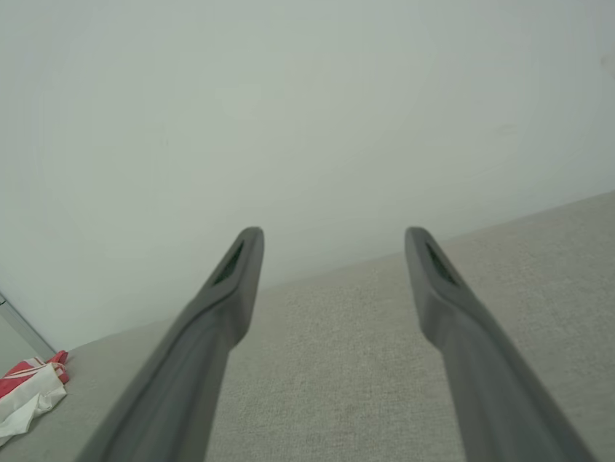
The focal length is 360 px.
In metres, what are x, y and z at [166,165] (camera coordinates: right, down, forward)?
(-0.260, -0.122, 0.666)

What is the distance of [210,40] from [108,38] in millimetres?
179

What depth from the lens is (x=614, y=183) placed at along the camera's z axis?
52.3 cm

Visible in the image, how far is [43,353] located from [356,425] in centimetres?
103.9

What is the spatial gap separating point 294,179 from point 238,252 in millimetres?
538

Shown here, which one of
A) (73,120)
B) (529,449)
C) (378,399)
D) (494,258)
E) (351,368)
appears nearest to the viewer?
(529,449)

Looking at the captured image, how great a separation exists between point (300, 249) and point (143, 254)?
34.2 cm

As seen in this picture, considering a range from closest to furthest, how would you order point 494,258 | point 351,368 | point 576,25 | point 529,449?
1. point 529,449
2. point 351,368
3. point 494,258
4. point 576,25

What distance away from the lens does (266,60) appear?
0.55m

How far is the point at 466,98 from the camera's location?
51.7 cm

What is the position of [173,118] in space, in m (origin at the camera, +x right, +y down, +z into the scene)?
(-0.233, -0.197, 0.624)

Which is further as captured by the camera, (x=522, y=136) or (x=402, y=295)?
(x=522, y=136)

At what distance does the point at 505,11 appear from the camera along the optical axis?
0.46 metres

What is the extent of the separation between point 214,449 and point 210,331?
285 mm

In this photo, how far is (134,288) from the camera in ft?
2.68

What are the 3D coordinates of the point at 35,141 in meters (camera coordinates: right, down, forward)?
(-0.528, -0.175, 0.699)

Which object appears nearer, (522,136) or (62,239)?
(522,136)

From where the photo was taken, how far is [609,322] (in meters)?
0.25

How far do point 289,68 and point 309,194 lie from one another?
21.1cm

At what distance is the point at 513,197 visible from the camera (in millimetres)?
566

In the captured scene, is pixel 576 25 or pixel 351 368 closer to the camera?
pixel 351 368

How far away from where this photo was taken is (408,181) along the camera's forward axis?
58.9 cm

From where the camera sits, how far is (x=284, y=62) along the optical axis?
54.6cm
